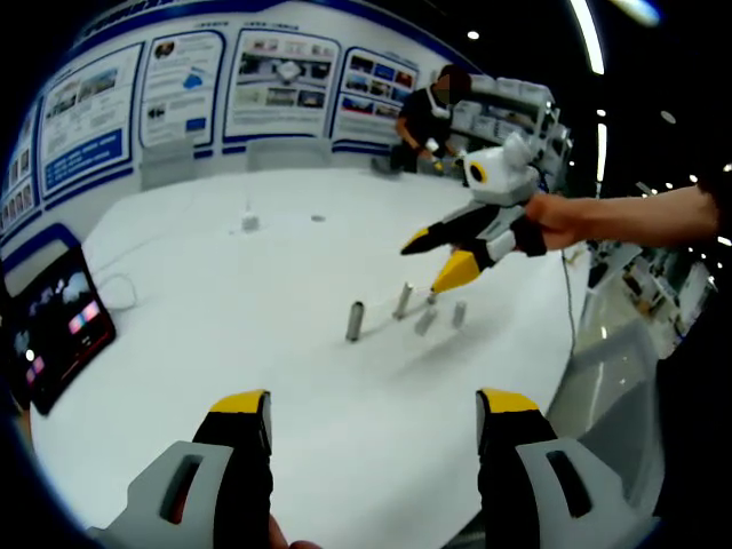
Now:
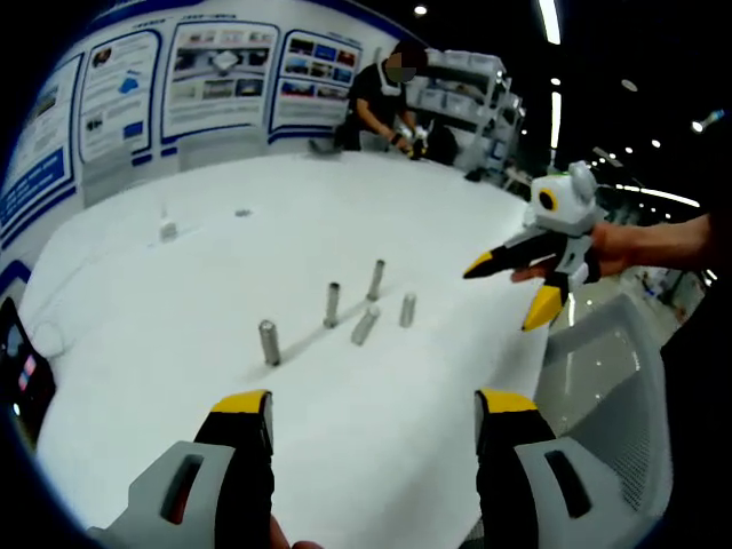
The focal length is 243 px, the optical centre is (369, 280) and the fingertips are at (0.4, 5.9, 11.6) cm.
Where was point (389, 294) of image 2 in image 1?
[445, 300]
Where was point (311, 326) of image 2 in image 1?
[383, 316]
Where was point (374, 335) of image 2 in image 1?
[431, 331]
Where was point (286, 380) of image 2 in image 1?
[349, 362]
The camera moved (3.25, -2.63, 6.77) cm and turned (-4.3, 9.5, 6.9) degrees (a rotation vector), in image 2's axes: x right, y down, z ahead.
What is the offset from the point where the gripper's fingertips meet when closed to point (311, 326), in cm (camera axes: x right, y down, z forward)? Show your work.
In image 1: (383, 316)
Lens distortion: small
Without the rotation = (383, 316) rotated by (4.3, -9.5, -6.9) degrees = (346, 298)
Parallax in x = 346 - 311 = 35 px
Pixels from centre = 346 - 369 = -23 px
Depth = (focal length * move right - pixels from centre * move ahead) / parallax = (243 * 3.25 - (-23) * 6.77) / 35 = (789.75 - (-155.71)) / 35 = 945.46 / 35 = 27.0 cm
Right of the camera ~ -6.7 cm
Down from the camera ~ 5.3 cm
From the fingertips = (right, down, depth) - fingertips = (-6.7, 5.3, 27.0) - (0.4, 5.9, 11.6) = (-7.1, -0.6, 15.4) cm
Between the fingers? no
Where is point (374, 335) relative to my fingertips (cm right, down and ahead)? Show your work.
In image 1: (431, 331)
Lens distortion: small
Without the rotation = (431, 331) rotated by (4.3, -9.5, -6.9) degrees = (393, 306)
Parallax in y = 306 - 335 = -29 px
Pixels from centre = 306 - 280 = 26 px
Depth = (focal length * move down - pixels from centre * move ahead) / parallax = (243 * (-2.63) - 26 * 6.77) / (-29) = (-639.09 - 176.02) / (-29) = -815.11 / (-29) = 28.1 cm
Right of the camera ~ 0.5 cm
Down from the camera ~ 6.5 cm
From the fingertips = (right, down, depth) - fingertips = (0.5, 6.5, 28.1) - (0.4, 5.9, 11.6) = (0.1, 0.6, 16.5) cm
Between the fingers? no
